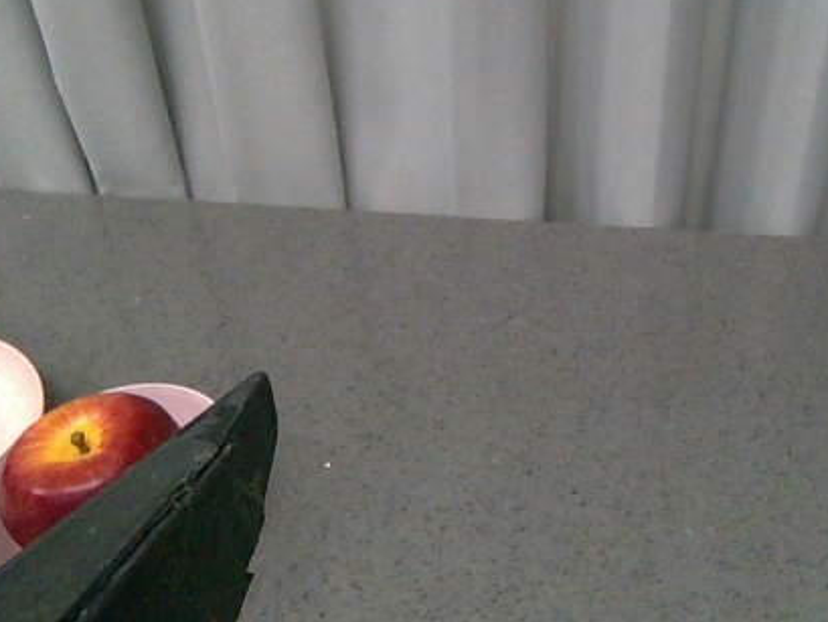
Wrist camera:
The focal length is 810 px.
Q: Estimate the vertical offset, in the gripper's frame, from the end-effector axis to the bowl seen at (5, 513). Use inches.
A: The TCP, moving up or down in the gripper frame to center on the bowl seen at (5, 513), needs to go 8.7 in down.
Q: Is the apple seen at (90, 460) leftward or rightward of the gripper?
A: Confirmed: left.
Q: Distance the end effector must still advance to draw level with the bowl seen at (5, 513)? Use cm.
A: Approx. 16.1 cm.
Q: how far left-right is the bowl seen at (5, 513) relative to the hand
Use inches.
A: Roughly 9.4 in left for the bowl seen at (5, 513).
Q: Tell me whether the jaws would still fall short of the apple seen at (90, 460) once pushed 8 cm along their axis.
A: yes
